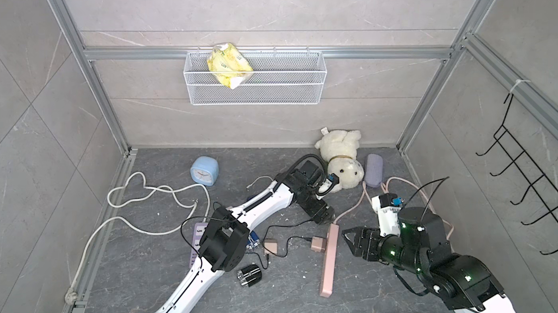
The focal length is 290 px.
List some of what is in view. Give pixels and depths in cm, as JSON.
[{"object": "pink charger on pink strip", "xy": [317, 246], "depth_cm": 92.6}, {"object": "pink power strip", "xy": [332, 257], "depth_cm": 88.5}, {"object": "black silver shaver", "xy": [250, 275], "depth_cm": 85.5}, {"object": "lavender oval case", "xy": [374, 161], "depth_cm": 115.0}, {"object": "pink power cord", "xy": [397, 178], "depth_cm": 110.5}]
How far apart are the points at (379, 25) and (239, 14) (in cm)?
43.2
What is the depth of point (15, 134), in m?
0.690
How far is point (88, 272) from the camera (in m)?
0.918
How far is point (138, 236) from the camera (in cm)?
96.9
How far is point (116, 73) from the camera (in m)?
1.014
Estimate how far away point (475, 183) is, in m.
0.899
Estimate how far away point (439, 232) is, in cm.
49.9
